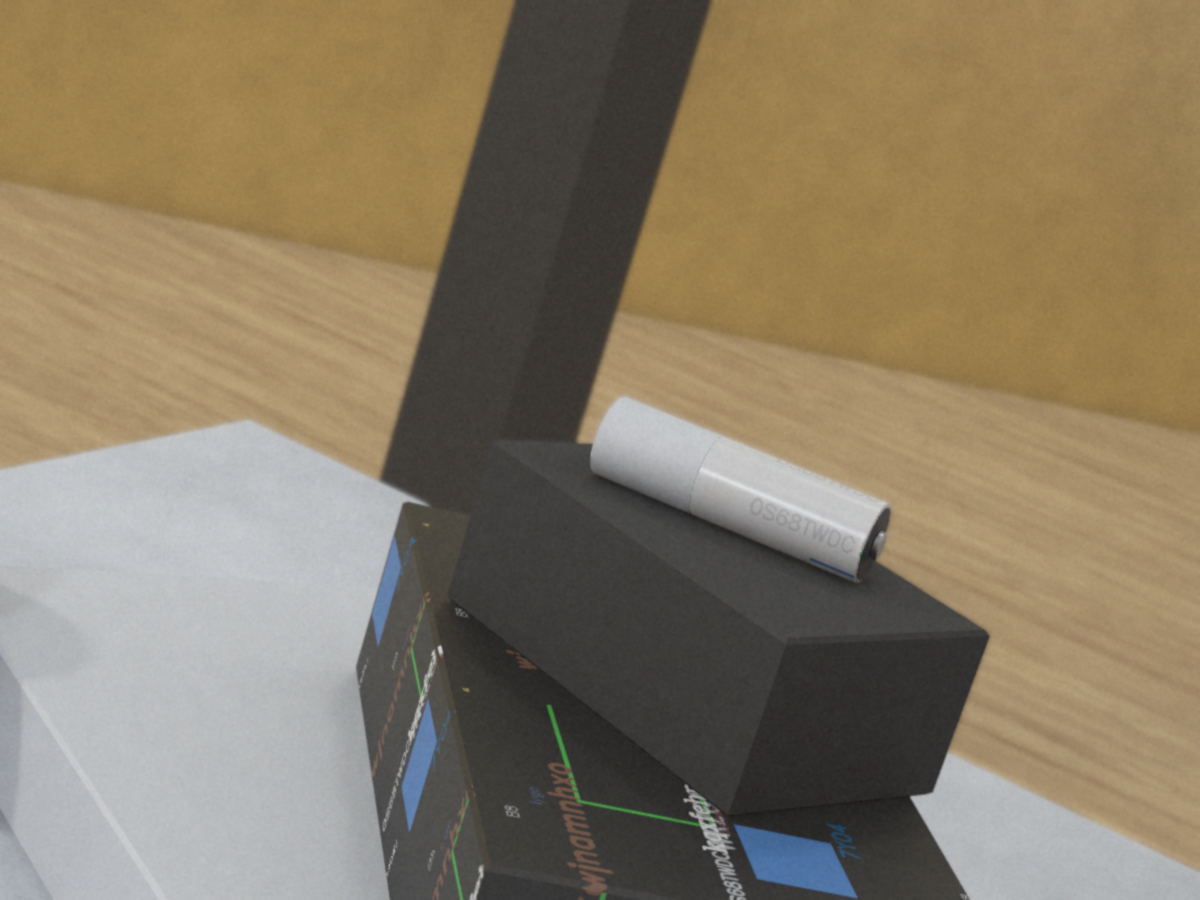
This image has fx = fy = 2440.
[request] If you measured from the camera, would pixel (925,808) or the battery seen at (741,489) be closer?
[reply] The battery seen at (741,489)
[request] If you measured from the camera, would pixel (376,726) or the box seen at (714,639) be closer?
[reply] The box seen at (714,639)
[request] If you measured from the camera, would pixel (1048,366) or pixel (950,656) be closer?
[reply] Pixel (950,656)
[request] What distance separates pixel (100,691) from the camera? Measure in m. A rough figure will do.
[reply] 0.44 m
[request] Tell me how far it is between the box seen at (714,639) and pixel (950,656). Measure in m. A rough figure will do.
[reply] 0.04 m
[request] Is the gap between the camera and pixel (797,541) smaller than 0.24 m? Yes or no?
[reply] No
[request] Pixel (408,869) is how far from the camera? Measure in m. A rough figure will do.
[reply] 0.39 m
